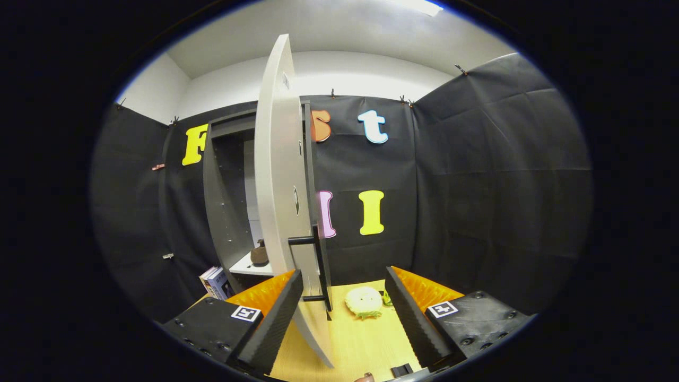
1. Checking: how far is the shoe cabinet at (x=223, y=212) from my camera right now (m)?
0.525 metres
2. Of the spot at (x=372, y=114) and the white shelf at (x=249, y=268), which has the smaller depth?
The white shelf at (x=249, y=268)
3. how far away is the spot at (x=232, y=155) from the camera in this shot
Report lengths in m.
0.601 metres
